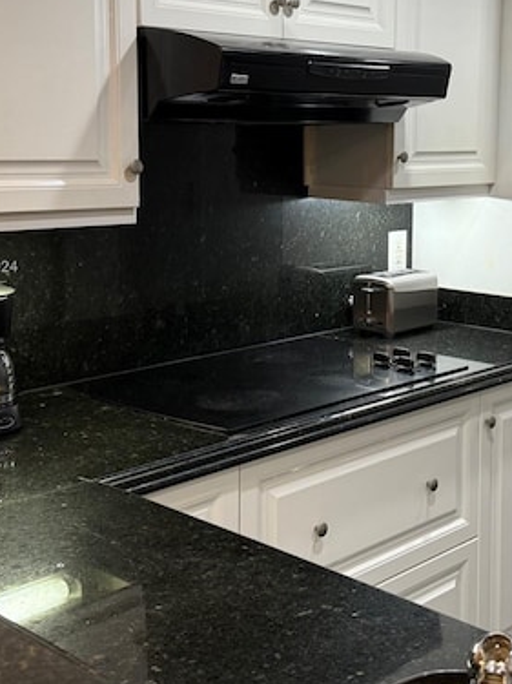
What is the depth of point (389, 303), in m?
3.15
